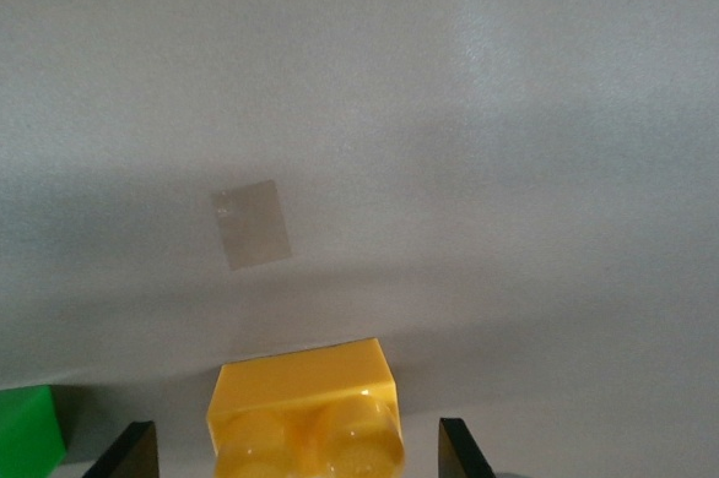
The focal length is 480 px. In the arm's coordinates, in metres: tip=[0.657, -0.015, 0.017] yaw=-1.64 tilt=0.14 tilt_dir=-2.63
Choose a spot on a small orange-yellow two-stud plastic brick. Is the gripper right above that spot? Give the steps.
Small orange-yellow two-stud plastic brick: pixel (295, 418)
Where the gripper would land: (300, 428)
Gap right in the picture ≈ -0.001 m
Gap up in the picture ≈ 0.006 m
Picture right, in the arm's axes = (cos(yaw), sin(yaw)) = (cos(-1.64), sin(-1.64)) = (-0.069, -0.998)
Picture up, in the arm's axes = (-sin(yaw), cos(yaw)) = (0.998, -0.069)
Move = gap right × picture right + gap up × picture up = -0.001 × (-0.069, -0.998) + 0.006 × (0.998, -0.069) = (0.006, 0.001) m
Goal = tip + move = (0.657, -0.015) + (0.006, 0.001) = (0.663, -0.014) m
Length of the move = √(0.006² + 0.001²) = 0.006 m
Lined up (within 0.02 m)? 0.006 < 0.02, so yes
